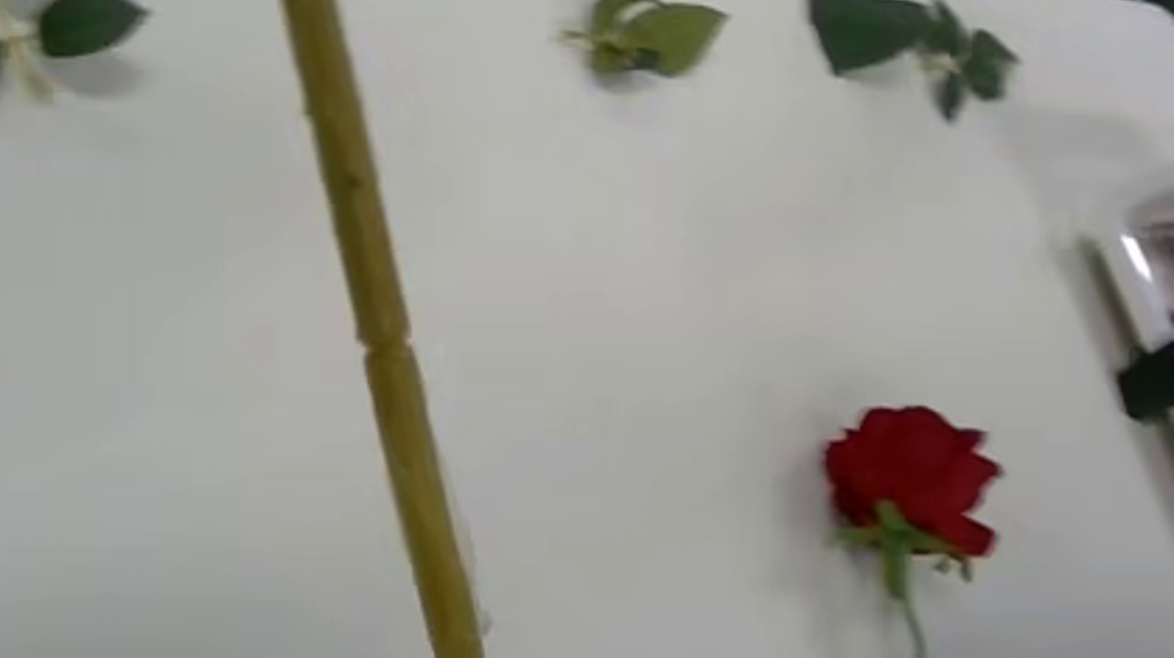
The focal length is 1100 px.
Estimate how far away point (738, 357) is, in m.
0.601
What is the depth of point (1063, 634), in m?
0.659
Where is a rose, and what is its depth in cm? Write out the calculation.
Position in the image: (934, 474)
Edges: (823, 462), (981, 490)
Apparent size = √((981 − 823)² + (490 − 462)²) = 160 px
True size ≈ 7.8 cm
Depth = focal length × true size / apparent size = 1100 × 7.8 / 160 = 53.6 cm
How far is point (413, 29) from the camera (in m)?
0.567
